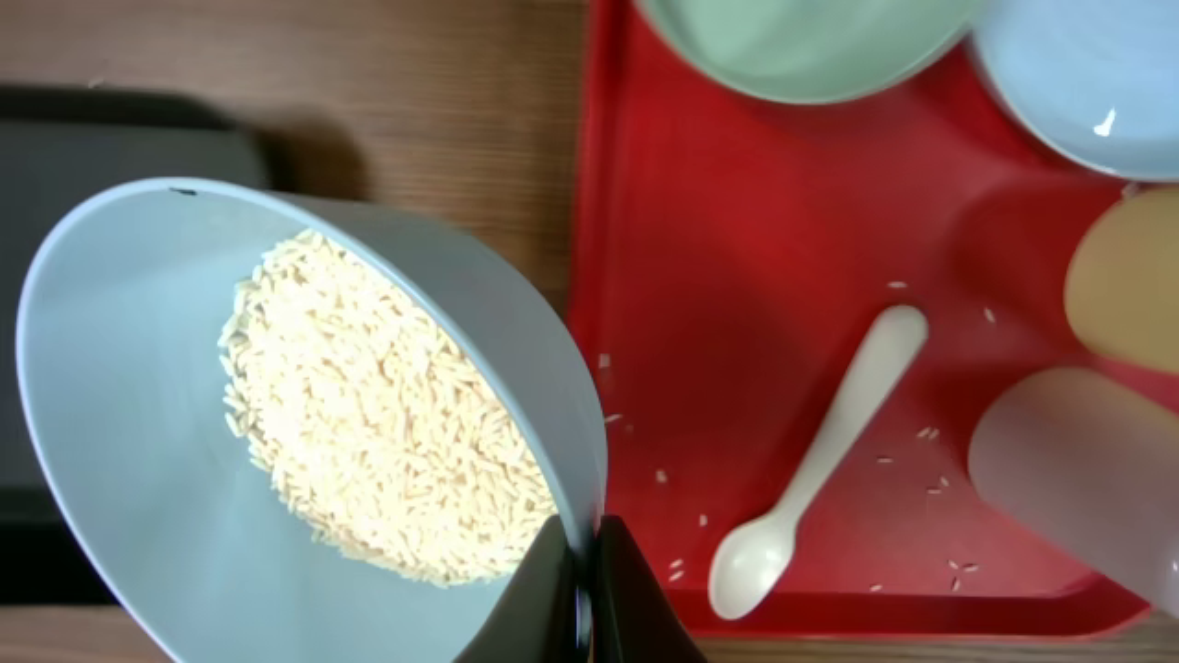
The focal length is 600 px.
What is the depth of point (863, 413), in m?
0.249
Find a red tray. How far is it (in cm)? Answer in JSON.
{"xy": [763, 209], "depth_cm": 23.2}
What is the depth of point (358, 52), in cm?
21.1
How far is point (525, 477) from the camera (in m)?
0.125
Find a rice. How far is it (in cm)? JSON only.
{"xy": [371, 415], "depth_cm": 13.2}
